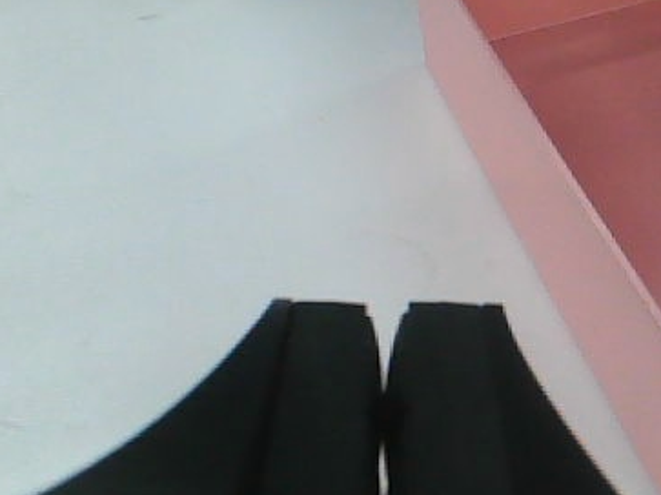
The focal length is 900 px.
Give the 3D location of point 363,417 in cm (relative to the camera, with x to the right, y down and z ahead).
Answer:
(0.3, 1.7, 9.1)

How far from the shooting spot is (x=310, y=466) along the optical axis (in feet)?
0.270

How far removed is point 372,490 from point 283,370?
20 mm

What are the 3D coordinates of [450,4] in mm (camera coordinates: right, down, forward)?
(56, -114, 412)

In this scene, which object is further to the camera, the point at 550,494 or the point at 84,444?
the point at 84,444

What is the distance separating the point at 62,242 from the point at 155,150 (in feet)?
0.241

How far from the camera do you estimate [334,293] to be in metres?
0.426

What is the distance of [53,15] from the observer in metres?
0.587

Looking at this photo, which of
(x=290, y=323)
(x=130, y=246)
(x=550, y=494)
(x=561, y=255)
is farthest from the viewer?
(x=130, y=246)

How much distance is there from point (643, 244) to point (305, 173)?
176 mm

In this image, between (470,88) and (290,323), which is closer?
(290,323)

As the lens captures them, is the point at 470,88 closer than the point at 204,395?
No

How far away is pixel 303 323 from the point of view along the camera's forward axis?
0.355ft

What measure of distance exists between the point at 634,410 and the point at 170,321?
0.209 m

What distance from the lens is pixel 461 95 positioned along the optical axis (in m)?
0.459

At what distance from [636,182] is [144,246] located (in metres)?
0.250

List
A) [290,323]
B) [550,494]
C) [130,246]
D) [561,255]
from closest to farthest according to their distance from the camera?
[550,494] < [290,323] < [561,255] < [130,246]

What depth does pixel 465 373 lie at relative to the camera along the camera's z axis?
0.096 metres

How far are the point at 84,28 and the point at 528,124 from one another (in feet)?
1.111

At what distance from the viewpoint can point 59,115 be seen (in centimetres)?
52.7

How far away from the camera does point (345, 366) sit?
99mm

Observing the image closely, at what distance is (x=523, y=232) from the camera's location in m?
0.426

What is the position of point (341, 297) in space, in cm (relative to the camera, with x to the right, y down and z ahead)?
(0.5, 2.3, 42.2)
